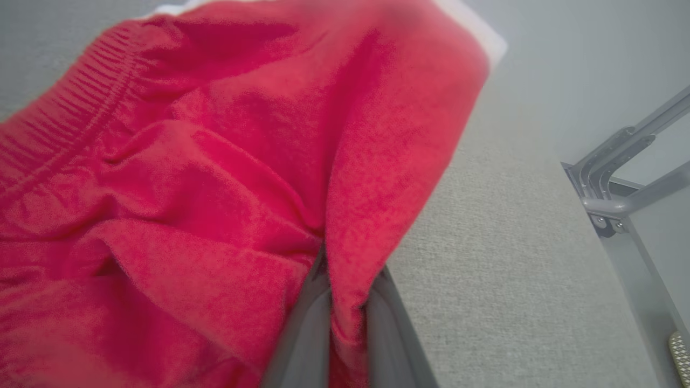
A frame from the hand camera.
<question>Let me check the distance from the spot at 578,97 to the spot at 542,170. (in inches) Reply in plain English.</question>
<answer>A straight line from the spot at 578,97 to the spot at 542,170 would be 19.7 inches long.</answer>
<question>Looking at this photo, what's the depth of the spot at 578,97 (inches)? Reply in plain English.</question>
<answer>The camera is separated from the spot at 578,97 by 21.4 inches.</answer>
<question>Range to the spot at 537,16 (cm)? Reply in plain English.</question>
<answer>The spot at 537,16 has a depth from the camera of 43.9 centimeters.</answer>
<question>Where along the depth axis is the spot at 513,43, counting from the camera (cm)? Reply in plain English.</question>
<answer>The camera is separated from the spot at 513,43 by 47.8 centimeters.</answer>
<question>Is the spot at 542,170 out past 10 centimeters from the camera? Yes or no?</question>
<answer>yes</answer>
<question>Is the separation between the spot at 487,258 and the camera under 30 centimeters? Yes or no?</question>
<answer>yes</answer>
